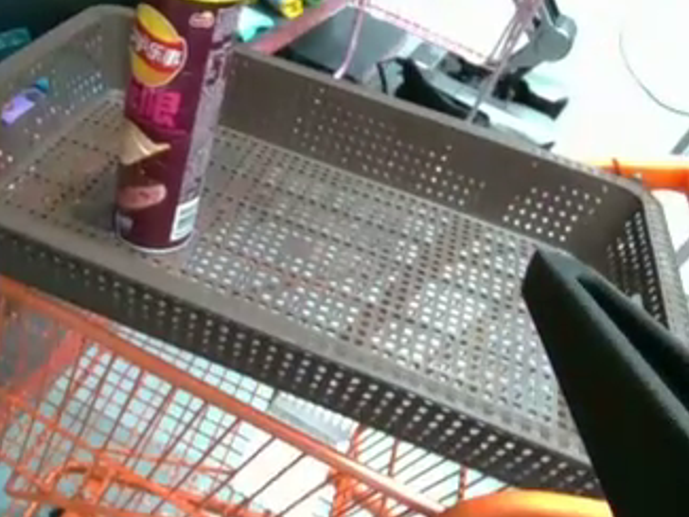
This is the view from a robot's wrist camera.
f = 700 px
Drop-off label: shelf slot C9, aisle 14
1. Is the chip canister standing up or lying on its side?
The chip canister is standing upright.
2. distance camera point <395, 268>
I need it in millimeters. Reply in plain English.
About 587 mm from the camera.
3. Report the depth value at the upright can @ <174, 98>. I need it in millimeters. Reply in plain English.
Roughly 443 mm from the viewpoint.
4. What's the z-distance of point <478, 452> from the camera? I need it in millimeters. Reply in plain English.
Somewhere near 411 mm.
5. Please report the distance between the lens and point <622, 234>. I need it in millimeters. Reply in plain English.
Approximately 649 mm.
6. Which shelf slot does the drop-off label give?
Slot C9
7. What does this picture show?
A purple chip canister sits in a perforated grey-brown basket above an orange wire shopping cart, with a black gripper finger at the right edge.
